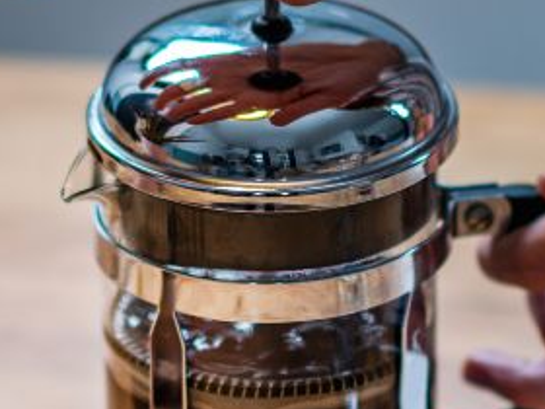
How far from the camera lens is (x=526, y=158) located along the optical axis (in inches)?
55.5

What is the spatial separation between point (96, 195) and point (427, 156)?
0.48 ft

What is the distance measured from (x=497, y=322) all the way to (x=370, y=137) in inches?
16.1

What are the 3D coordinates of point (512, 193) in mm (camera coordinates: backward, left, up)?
(-960, -113, 5)

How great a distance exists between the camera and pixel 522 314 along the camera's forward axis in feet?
4.05

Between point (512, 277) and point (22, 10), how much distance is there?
5.73 ft

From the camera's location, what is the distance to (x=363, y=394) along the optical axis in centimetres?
89

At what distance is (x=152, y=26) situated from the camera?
0.92 m

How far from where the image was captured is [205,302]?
0.86 meters

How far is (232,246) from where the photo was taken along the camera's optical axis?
0.85m

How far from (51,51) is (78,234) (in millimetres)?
1387

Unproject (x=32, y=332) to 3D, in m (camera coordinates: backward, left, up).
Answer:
(-1.21, 0.15, -0.08)

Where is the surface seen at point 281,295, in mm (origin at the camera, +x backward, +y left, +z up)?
(-854, -4, -38)

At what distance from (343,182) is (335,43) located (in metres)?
0.08

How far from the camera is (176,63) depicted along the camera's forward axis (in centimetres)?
87

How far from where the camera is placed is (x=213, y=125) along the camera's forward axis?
2.74 ft

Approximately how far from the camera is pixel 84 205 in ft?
4.44
